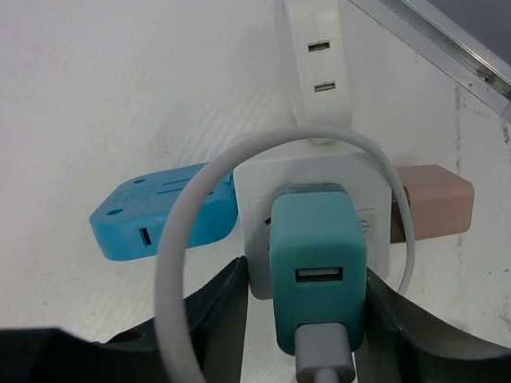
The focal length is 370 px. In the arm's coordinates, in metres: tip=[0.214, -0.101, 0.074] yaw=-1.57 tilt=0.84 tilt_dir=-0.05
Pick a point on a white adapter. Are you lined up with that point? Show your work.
White adapter: pixel (314, 53)
Where the gripper would land, going straight down: (299, 269)
Offset right in the picture ≈ 0.004 m
Offset up in the picture ≈ 0.077 m
Picture right, in the arm's axes = (cos(yaw), sin(yaw)) = (cos(-1.57), sin(-1.57)) = (0.001, -1.000)
Picture up, in the arm's axes = (-sin(yaw), cos(yaw)) = (1.000, 0.001)
Move = offset right × picture right + offset up × picture up = 0.004 × (0.001, -1.000) + 0.077 × (1.000, 0.001) = (0.077, -0.004) m
Goal = tip + move = (0.214, -0.101) + (0.077, -0.004) = (0.291, -0.105) m
Length of the move = √(0.077² + (-0.004)²) = 0.077 m
Lined up (within 0.02 m)? 0.077 ≥ 0.02, so no
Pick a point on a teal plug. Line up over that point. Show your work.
Teal plug: pixel (314, 239)
Where the gripper would land, going straight down: (299, 269)
Offset right in the picture ≈ 0.002 m
Offset up in the picture ≈ 0.016 m
Picture right, in the arm's axes = (cos(yaw), sin(yaw)) = (cos(-1.57), sin(-1.57)) = (0.001, -1.000)
Picture up, in the arm's axes = (-sin(yaw), cos(yaw)) = (1.000, 0.001)
Move = offset right × picture right + offset up × picture up = 0.002 × (0.001, -1.000) + 0.016 × (1.000, 0.001) = (0.016, -0.002) m
Goal = tip + move = (0.214, -0.101) + (0.016, -0.002) = (0.230, -0.103) m
Length of the move = √(0.016² + (-0.002)²) = 0.016 m
Lined up before moving (within 0.02 m)? 0.016 < 0.02, so yes
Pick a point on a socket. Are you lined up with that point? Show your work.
Socket: pixel (296, 173)
Where the gripper would land, going straight down: (299, 269)
Offset right in the picture ≈ -0.002 m
Offset up in the picture ≈ 0.037 m
Picture right, in the arm's axes = (cos(yaw), sin(yaw)) = (cos(-1.57), sin(-1.57)) = (0.001, -1.000)
Picture up, in the arm's axes = (-sin(yaw), cos(yaw)) = (1.000, 0.001)
Move = offset right × picture right + offset up × picture up = -0.002 × (0.001, -1.000) + 0.037 × (1.000, 0.001) = (0.037, 0.002) m
Goal = tip + move = (0.214, -0.101) + (0.037, 0.002) = (0.251, -0.099) m
Length of the move = √(0.037² + 0.002²) = 0.037 m
Lined up (within 0.02 m)? 0.037 ≥ 0.02, so no
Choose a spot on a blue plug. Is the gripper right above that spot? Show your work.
Blue plug: pixel (137, 214)
Where the gripper would land, going straight down: (299, 269)
Offset right in the picture ≈ -0.061 m
Offset up in the picture ≈ 0.023 m
Picture right, in the arm's axes = (cos(yaw), sin(yaw)) = (cos(-1.57), sin(-1.57)) = (0.001, -1.000)
Picture up, in the arm's axes = (-sin(yaw), cos(yaw)) = (1.000, 0.001)
Move = offset right × picture right + offset up × picture up = -0.061 × (0.001, -1.000) + 0.023 × (1.000, 0.001) = (0.023, 0.061) m
Goal = tip + move = (0.214, -0.101) + (0.023, 0.061) = (0.237, -0.040) m
Length of the move = √(0.023² + 0.061²) = 0.065 m
Lined up (within 0.02 m)? 0.065 ≥ 0.02, so no
